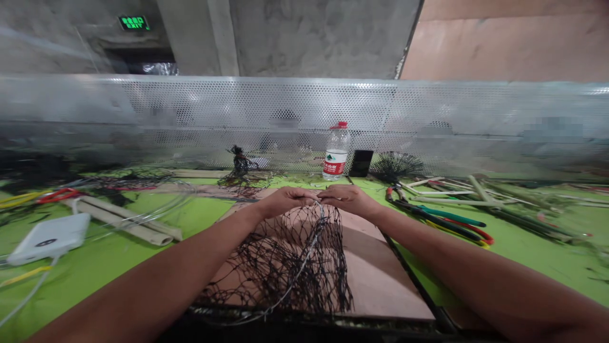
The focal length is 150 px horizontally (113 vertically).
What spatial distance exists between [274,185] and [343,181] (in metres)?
0.304

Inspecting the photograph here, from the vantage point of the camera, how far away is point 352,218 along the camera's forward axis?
0.416m

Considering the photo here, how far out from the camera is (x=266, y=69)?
76.31 inches

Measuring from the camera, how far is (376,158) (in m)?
0.691

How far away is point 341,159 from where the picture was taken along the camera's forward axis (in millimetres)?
621

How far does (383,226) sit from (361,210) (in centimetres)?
5.7

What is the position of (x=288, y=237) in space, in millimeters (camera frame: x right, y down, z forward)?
(-31, 195, 335)

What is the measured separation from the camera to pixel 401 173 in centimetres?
70.7

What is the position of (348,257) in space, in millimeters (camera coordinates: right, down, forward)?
(89, 218, 289)

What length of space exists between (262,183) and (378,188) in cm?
47.8

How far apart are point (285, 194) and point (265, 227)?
0.127 meters

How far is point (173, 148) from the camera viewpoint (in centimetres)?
111.1

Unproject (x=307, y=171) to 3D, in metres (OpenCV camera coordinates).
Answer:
(0.026, -0.005, 0.784)

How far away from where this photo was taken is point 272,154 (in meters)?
1.148

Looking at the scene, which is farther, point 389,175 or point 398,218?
point 389,175

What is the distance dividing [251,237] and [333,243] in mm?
178

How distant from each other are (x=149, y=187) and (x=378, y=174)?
980mm

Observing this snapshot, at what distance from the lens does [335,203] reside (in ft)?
1.050

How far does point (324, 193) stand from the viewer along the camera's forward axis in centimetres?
31.5
